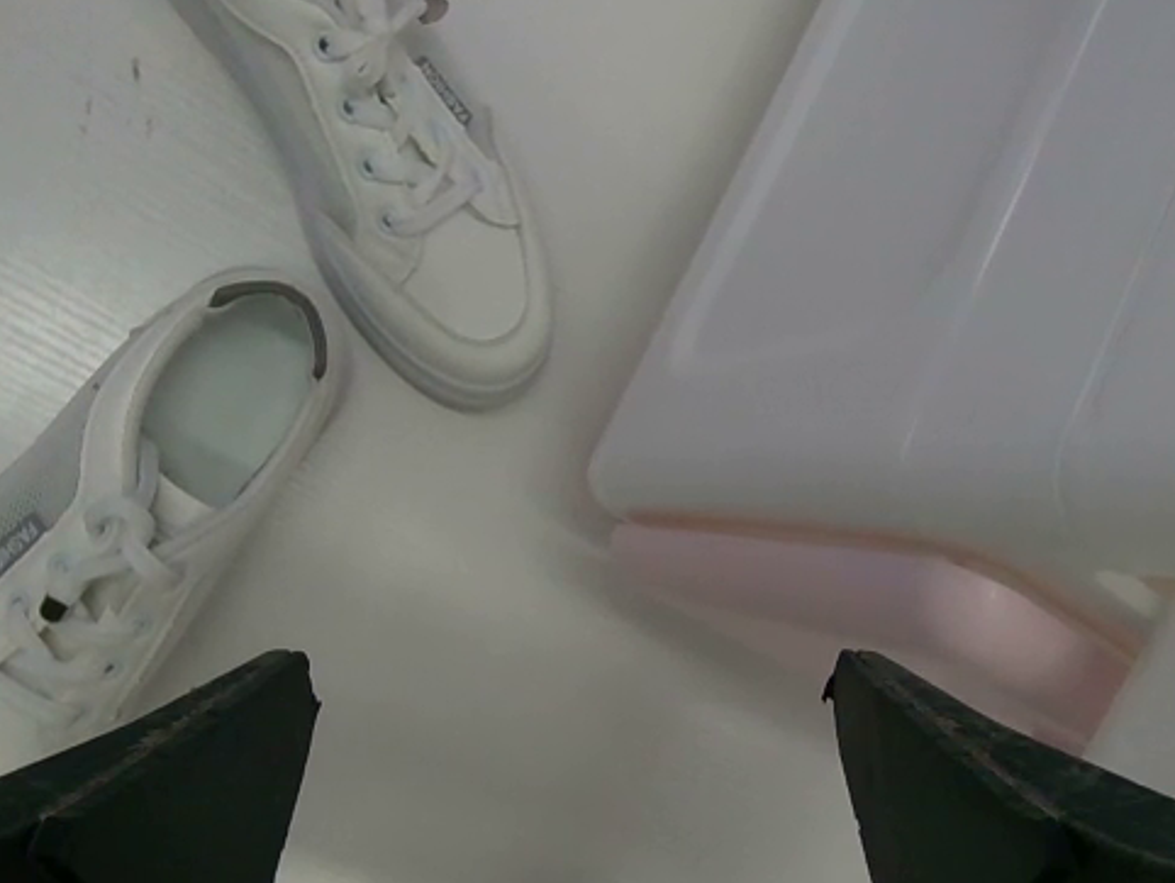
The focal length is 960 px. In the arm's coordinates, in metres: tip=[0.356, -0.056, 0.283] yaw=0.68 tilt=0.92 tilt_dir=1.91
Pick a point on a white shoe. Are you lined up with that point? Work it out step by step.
White shoe: at (25, 625)
Where the gripper would land if lowered straight down: (335, 578)
Error right in the image ≈ -0.104 m
Error up in the image ≈ -0.008 m
Image right, in the arm's axes = (cos(yaw), sin(yaw)) = (cos(0.68), sin(0.68)) = (0.778, 0.629)
Image up, in the arm's axes = (-sin(yaw), cos(yaw)) = (-0.629, 0.778)
Move = error right × image right + error up × image up = -0.104 × (0.778, 0.629) + (-0.008) × (-0.629, 0.778) = (-0.076, -0.072) m
New position = tip + move = (0.356, -0.056) + (-0.076, -0.072) = (0.280, -0.128) m
Distance to move = √((-0.076)² + (-0.072)²) = 0.105 m
Lined up (within 0.02 m)? 0.105 ≥ 0.02, so no
